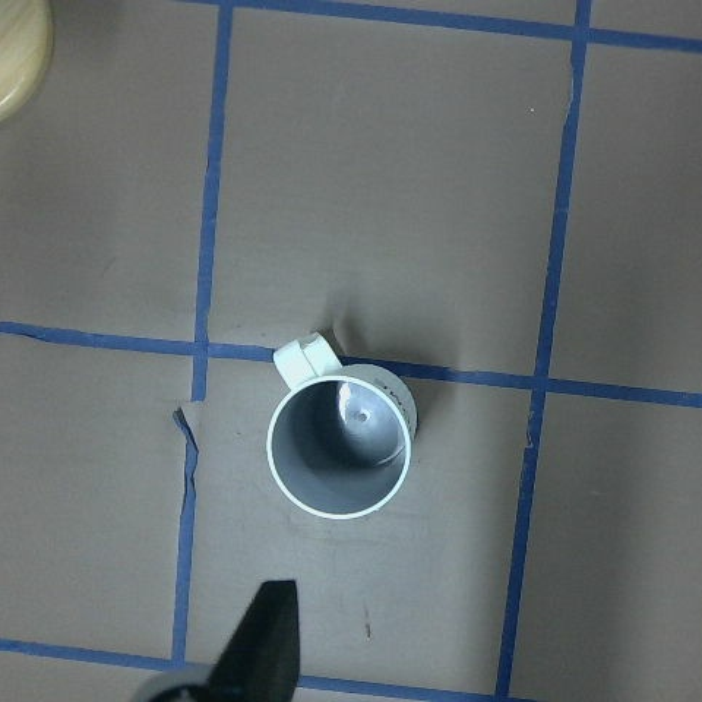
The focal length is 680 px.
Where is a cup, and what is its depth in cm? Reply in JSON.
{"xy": [344, 424], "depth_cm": 47.9}
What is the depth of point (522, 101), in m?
0.459
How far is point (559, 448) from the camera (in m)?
0.480
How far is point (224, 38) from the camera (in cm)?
45.9
